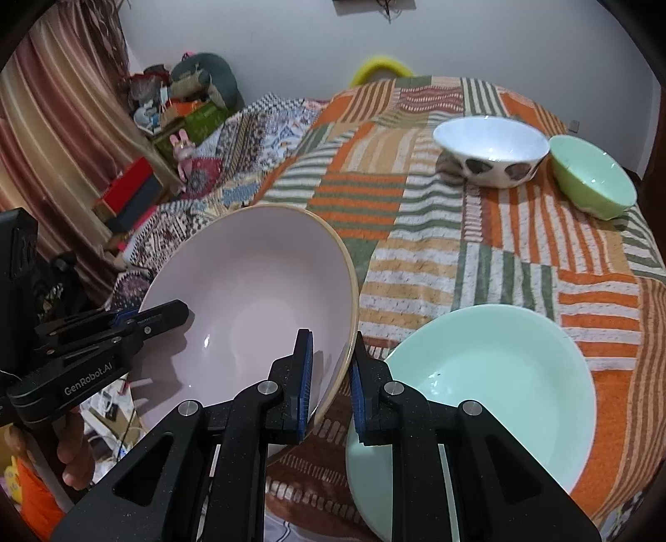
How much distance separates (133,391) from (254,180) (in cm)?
69.6

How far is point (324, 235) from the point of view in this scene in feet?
0.43

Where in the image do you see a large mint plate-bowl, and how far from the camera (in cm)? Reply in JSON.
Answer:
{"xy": [491, 384], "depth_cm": 14.6}

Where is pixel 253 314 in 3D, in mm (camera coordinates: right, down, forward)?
(-49, 25, 170)

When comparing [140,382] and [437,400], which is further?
[437,400]

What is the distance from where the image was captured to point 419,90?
0.53 metres

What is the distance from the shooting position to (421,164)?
30.0cm

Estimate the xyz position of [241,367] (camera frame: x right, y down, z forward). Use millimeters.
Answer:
(-56, 60, 157)

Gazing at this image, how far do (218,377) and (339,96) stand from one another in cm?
83.1

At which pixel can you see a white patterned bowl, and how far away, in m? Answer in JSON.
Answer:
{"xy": [491, 150], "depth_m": 0.260}

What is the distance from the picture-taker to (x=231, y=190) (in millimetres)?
684

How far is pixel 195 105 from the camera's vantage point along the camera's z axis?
1.15m

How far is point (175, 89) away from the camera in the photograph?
1128mm

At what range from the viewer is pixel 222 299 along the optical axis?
176 mm

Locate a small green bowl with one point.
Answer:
[591,179]

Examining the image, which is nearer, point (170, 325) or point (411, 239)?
point (170, 325)

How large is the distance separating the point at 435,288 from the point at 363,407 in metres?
0.15

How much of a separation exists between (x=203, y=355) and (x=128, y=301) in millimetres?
524

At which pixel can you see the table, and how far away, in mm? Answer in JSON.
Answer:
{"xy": [437, 250], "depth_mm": 213}

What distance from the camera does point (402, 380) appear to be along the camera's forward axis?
163mm
